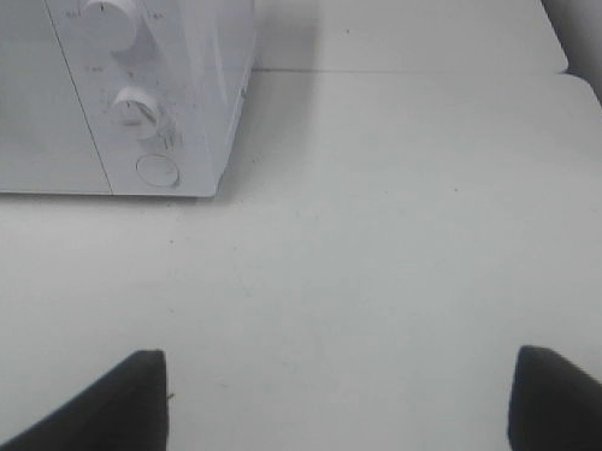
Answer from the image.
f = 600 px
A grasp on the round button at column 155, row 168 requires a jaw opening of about 3.5 centimeters.
